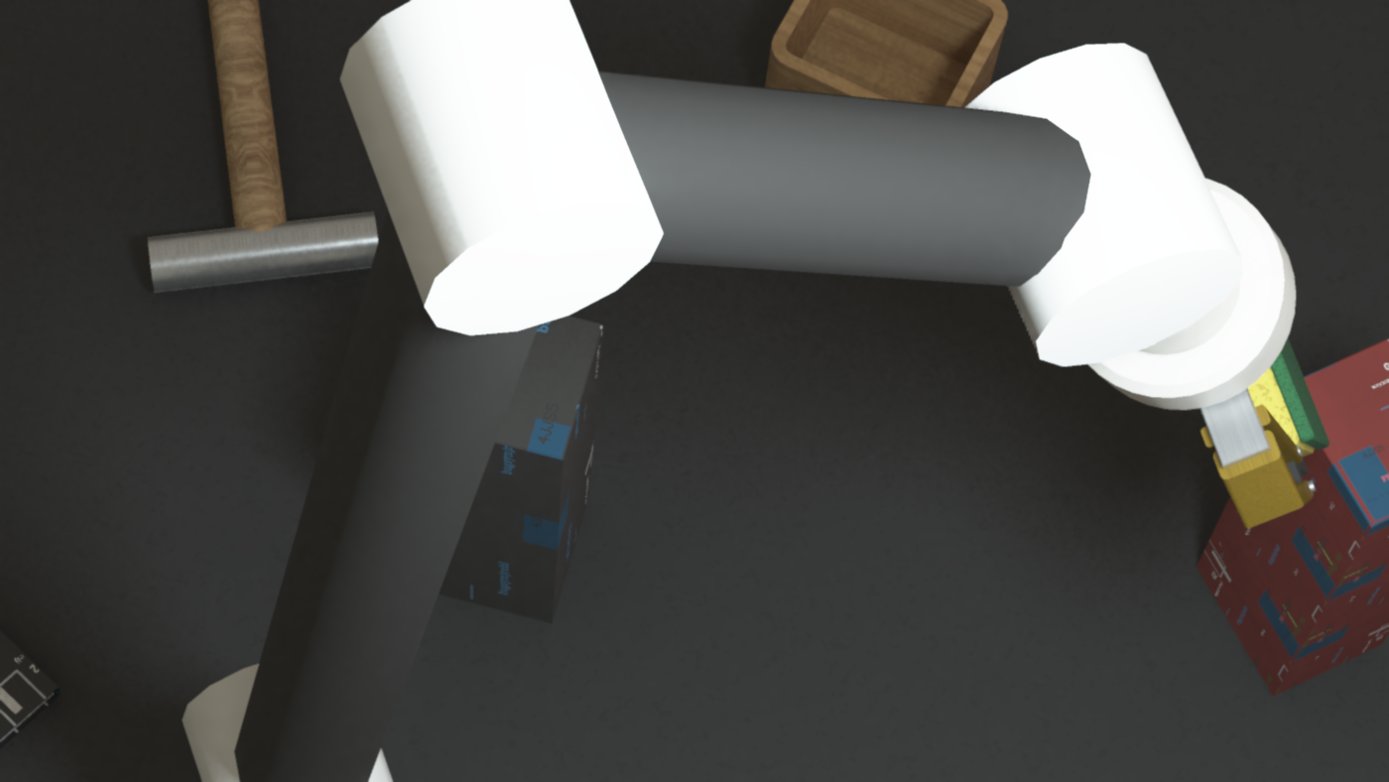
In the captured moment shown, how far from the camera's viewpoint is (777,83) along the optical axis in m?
1.827

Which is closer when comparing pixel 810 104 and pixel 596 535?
pixel 810 104

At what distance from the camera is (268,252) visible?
5.881 feet

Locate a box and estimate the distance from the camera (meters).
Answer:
[1323, 550], 1.623 meters

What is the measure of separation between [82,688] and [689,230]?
2.225 ft

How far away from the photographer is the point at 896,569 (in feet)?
5.805

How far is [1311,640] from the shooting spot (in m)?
1.690

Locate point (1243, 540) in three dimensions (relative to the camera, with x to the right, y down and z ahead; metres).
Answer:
(0.253, 0.069, 1.706)

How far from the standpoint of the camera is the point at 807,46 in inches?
73.92

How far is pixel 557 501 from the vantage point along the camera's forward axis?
5.296 feet

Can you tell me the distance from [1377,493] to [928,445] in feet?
0.945

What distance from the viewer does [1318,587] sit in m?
1.646

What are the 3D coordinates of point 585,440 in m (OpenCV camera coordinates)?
(-0.049, 0.022, 1.667)

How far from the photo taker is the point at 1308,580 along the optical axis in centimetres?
165.3

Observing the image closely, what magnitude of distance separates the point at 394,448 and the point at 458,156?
17.6 cm

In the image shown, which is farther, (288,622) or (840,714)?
(840,714)

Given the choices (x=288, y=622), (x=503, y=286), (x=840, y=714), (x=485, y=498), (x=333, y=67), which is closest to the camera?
(x=503, y=286)

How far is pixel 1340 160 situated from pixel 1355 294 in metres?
0.076
